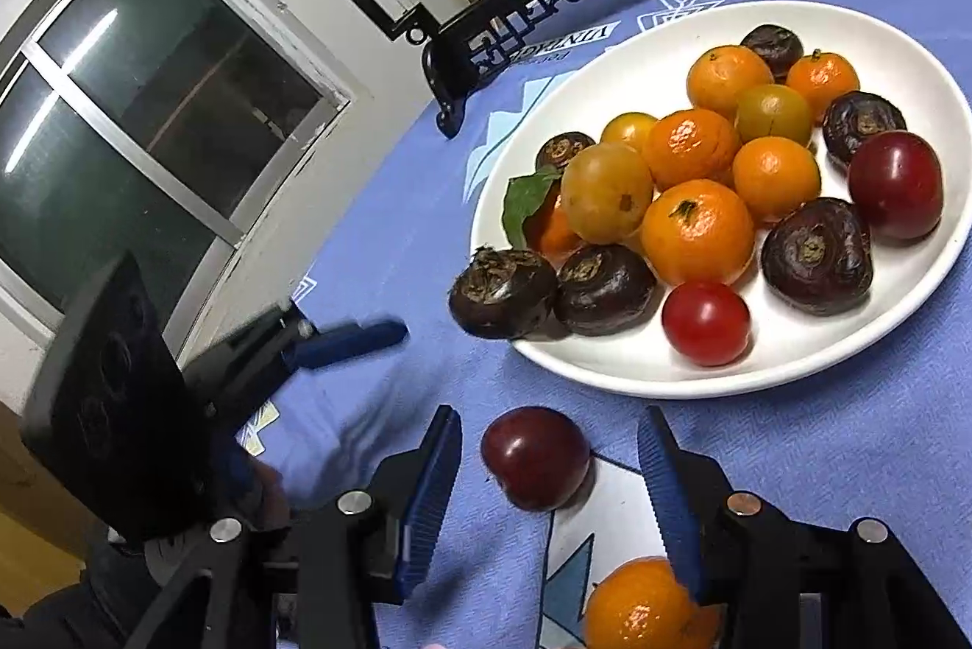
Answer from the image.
**Question:** If the robot picked up the dark red plum at (536,457), would it need to carry it left or right to reach the white plate at (884,286)?
a) right b) left
**Answer:** a) right

**Question:** is a 60 mm opening between the fingers wide enough for the dark red plum at (536,457)?
a) No b) Yes
**Answer:** b) Yes

**Question:** Picture-wise, does getting the white plate at (884,286) to the dark red plum at (536,457) require moving it down or up?
a) up b) down
**Answer:** b) down

